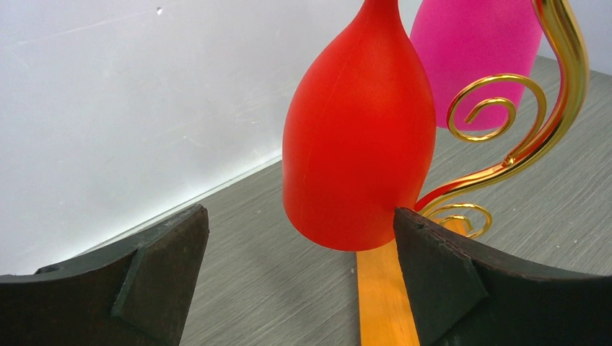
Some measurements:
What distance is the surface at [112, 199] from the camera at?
~39.3 centimeters
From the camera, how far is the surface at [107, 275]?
~7.3 centimeters
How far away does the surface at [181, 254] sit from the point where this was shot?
~11.7 centimeters
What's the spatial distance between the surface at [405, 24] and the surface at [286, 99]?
~25.0 centimeters
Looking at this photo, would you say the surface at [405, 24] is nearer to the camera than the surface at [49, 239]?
no
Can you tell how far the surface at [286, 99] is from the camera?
~46.4 centimeters
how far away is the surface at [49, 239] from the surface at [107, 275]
~40.4 centimeters
